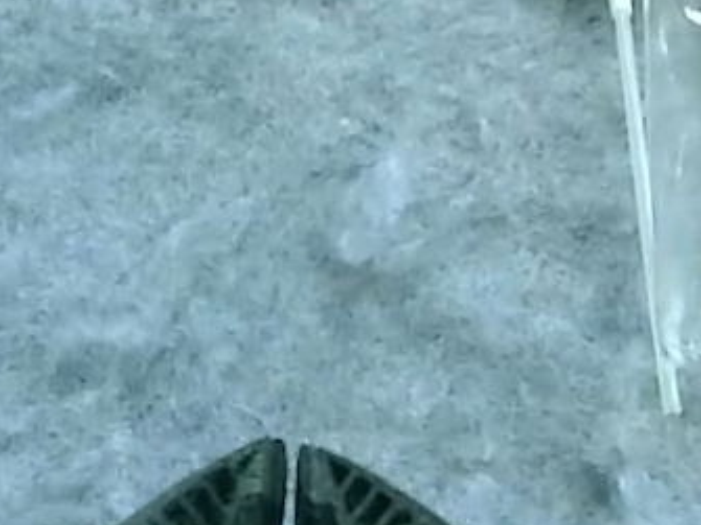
(1) What is the distance between the camera and pixel 367,411 (centimetres)? No need to be exact. Answer in JSON.
Solution: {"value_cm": 17}
(2) Give me the range from the camera to pixel 687,300. (Unit: centimetres) No need to be exact. Answer in JSON.
Solution: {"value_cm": 17}
(3) Range to pixel 434,268 (centimetres)? No need to be exact. Answer in JSON.
Solution: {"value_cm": 18}
(4) camera to pixel 438,218 distance pls
(Unit: centimetres) No need to be exact. Answer in JSON.
Solution: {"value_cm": 18}
(5) How far away does pixel 308,178 sit from the point where this was shot (centimetres)? No need to be exact. Answer in JSON.
Solution: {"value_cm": 19}
(6) What distance is pixel 74,178 from the camera at (centimetres)? No need to be exact. Answer in JSON.
Solution: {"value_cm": 19}
(7) How far is pixel 601,153 from where the picture was taken (centimetres)? No need to be exact. Answer in JSON.
Solution: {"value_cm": 19}
